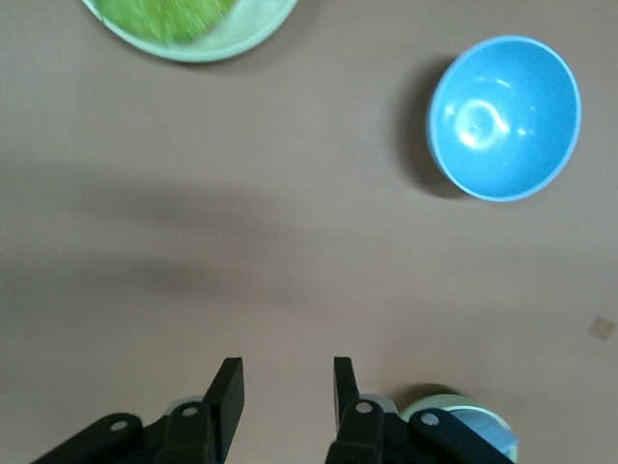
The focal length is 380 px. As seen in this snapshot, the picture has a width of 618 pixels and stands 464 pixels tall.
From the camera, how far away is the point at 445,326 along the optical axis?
0.408 meters

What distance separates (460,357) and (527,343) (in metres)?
0.081

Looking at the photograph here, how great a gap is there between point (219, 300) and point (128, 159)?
0.158 metres

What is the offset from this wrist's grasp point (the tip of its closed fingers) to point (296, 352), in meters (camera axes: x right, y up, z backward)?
(-0.006, -0.061, -0.233)

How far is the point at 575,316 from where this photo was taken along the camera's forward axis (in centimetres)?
42.2

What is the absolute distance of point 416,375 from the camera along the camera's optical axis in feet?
1.366

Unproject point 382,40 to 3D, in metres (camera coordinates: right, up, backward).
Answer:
(0.066, 0.181, -0.344)

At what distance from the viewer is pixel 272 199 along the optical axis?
363mm

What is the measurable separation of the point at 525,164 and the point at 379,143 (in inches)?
5.46

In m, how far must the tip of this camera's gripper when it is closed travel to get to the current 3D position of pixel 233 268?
0.221

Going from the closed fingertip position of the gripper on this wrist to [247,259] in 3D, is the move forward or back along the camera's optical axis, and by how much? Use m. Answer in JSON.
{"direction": "forward", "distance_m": 0.208}

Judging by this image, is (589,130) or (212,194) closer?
(212,194)

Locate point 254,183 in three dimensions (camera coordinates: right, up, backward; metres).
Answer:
(-0.055, 0.051, -0.358)

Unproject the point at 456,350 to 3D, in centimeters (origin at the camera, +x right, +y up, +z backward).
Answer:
(16.1, -12.7, -41.5)

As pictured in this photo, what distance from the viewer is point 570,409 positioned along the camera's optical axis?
0.446 m

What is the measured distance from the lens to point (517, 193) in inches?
13.10

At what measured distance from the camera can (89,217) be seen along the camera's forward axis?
349 millimetres

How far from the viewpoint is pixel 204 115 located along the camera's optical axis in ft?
1.121

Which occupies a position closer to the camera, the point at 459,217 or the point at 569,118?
the point at 569,118

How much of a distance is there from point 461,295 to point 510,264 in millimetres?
63

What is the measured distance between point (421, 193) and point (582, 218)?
0.604 feet

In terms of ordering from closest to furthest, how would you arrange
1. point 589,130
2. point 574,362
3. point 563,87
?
point 563,87 < point 589,130 < point 574,362

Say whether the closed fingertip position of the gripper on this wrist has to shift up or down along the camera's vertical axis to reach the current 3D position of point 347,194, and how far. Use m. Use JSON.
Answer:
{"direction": "up", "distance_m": 0.103}

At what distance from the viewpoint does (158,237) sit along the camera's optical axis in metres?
0.359

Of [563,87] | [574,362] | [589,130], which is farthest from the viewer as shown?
[574,362]

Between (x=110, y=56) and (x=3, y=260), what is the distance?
21.5 cm

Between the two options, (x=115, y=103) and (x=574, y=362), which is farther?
(x=574, y=362)
